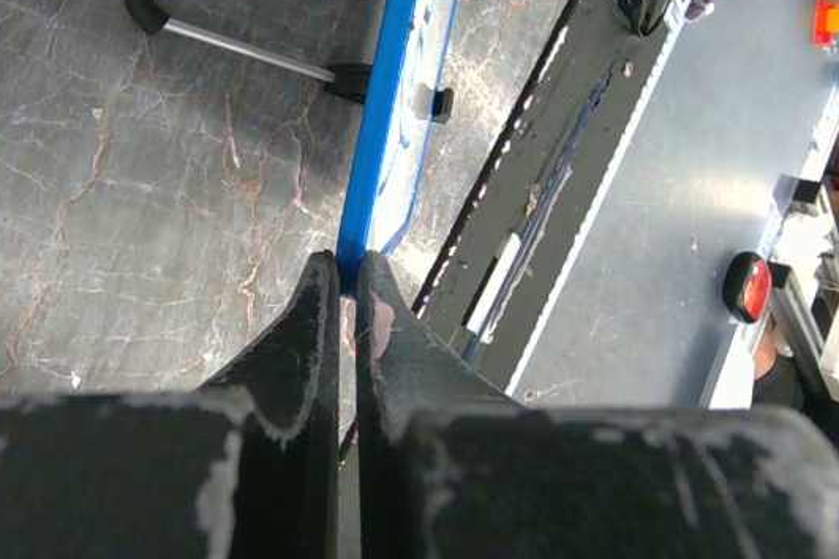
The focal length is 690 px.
Moving forward 67 mm along where it's aimed, does the hand stay short of the blue-edged white whiteboard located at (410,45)?
Answer: no
Is the arm lined up on the blue-edged white whiteboard, give or take 20 mm?
Answer: no
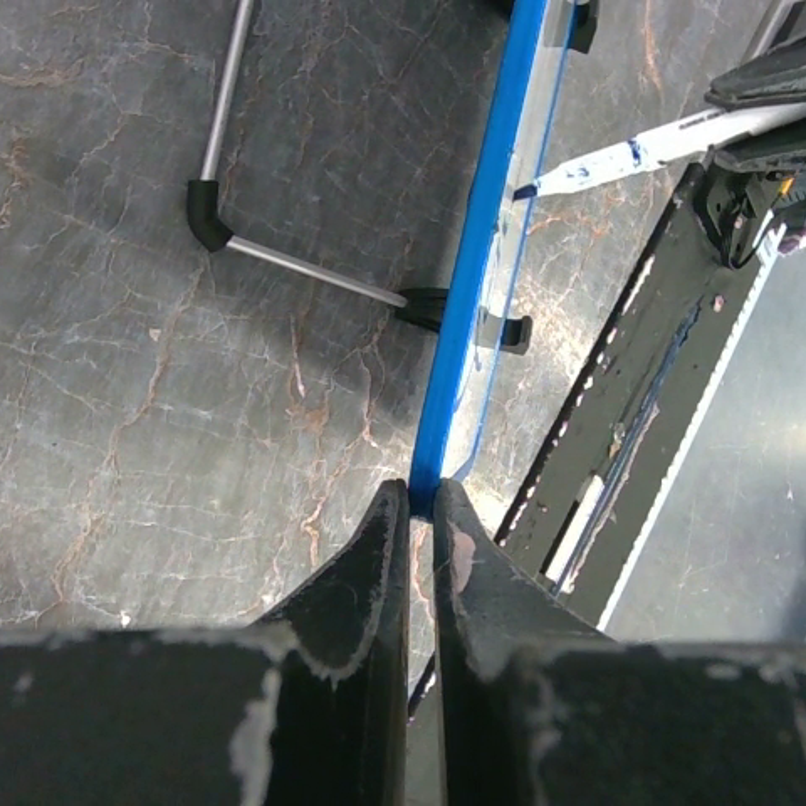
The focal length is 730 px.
Moving forward 200 mm along where it's aimed, does the hand stay short of the marker?
Answer: no
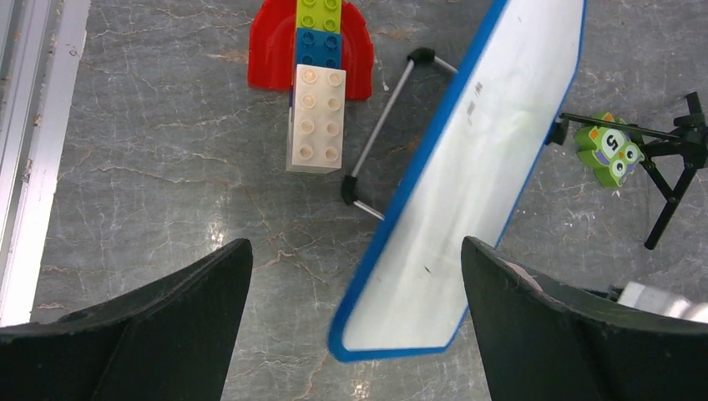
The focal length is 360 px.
Moving forward 400 mm along where it's aimed, does the hand stay short of the owl sticker?
Answer: no
